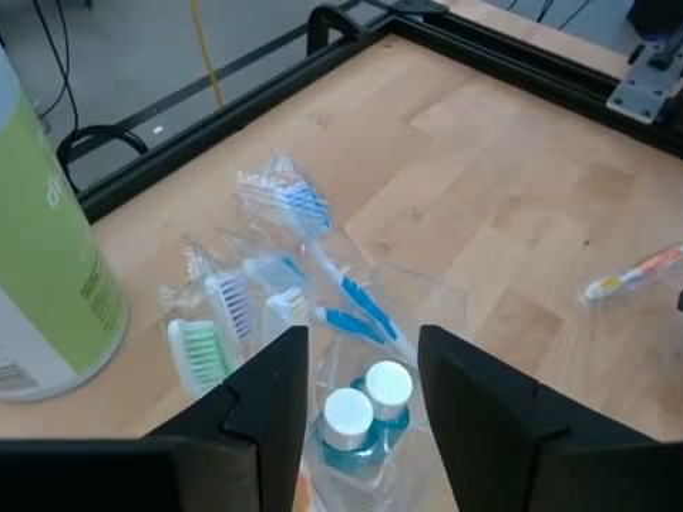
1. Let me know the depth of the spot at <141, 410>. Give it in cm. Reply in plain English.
From where the picture was taken, the spot at <141, 410> is about 28.7 cm away.
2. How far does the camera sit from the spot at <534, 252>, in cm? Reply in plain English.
The z-distance from the camera to the spot at <534, 252> is 40.2 cm.
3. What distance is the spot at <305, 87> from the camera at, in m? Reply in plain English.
The depth of the spot at <305, 87> is 0.524 m.
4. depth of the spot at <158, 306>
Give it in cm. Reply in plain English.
The spot at <158, 306> lies at roughly 33.5 cm from the camera.
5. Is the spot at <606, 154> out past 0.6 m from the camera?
No.
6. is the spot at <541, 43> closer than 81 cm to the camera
Yes.
